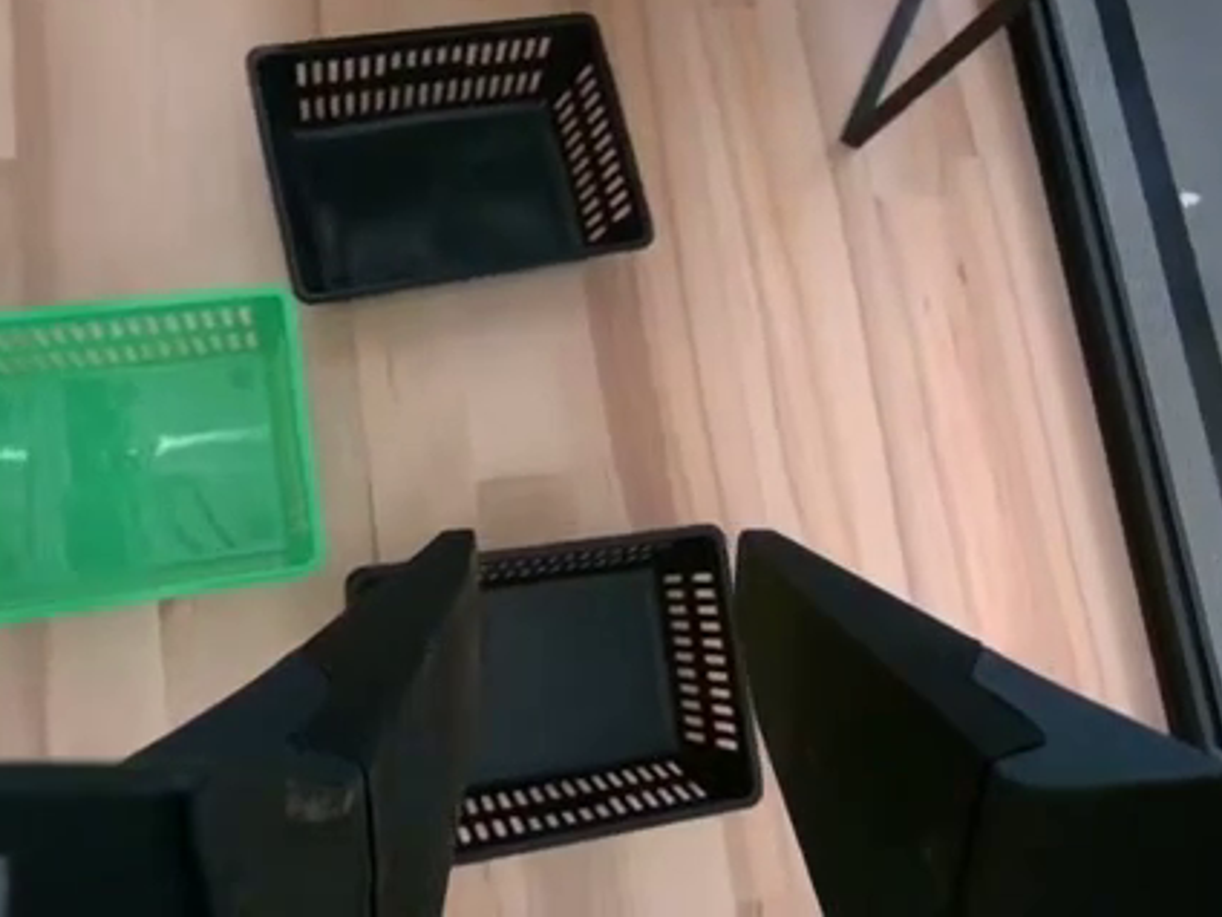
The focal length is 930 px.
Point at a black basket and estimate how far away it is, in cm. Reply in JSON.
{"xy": [445, 134], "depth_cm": 45.2}
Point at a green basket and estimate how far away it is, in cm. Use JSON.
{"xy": [93, 439], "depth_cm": 39.1}
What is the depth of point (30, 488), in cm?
38.2
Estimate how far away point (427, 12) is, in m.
0.462
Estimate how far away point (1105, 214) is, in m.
0.505
